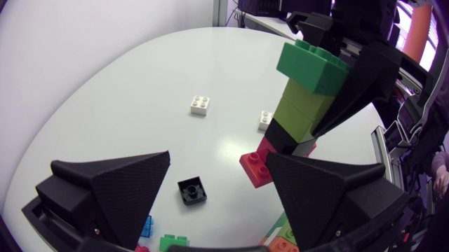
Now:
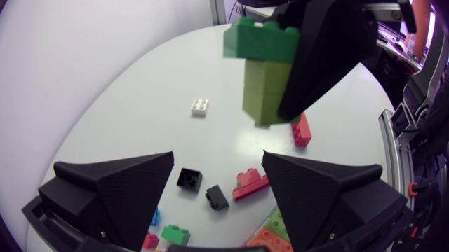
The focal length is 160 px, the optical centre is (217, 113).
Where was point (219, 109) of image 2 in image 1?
[221, 110]
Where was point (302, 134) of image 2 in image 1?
hidden
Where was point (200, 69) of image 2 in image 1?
[199, 67]
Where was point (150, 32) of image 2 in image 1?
[148, 24]
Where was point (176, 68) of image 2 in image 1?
[173, 62]
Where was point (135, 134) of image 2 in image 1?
[124, 127]
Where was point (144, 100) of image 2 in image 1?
[136, 92]
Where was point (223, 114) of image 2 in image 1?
[225, 115]
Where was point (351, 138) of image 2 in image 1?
[349, 149]
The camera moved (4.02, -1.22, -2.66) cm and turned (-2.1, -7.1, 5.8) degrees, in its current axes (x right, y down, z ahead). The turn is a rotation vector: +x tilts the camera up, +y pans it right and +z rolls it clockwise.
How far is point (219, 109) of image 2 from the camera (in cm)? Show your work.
In image 1: (221, 110)
Lens distortion: small
Without the rotation = (221, 110) rotated by (2.1, 7.1, -5.8) degrees = (240, 103)
Shift in x = 240 - 219 = 21 px
Pixels from centre = 240 - 217 = 23 px
Depth = (focal length * move right - pixels from centre * move ahead) / shift = (160 * 4.02 - 23 * (-2.66)) / 21 = (643.2 - (-61.18)) / 21 = 704.38 / 21 = 33.5 cm
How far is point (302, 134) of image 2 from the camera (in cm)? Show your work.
In image 1: hidden, so can't triangulate
Depth by eye ~ 24.0 cm
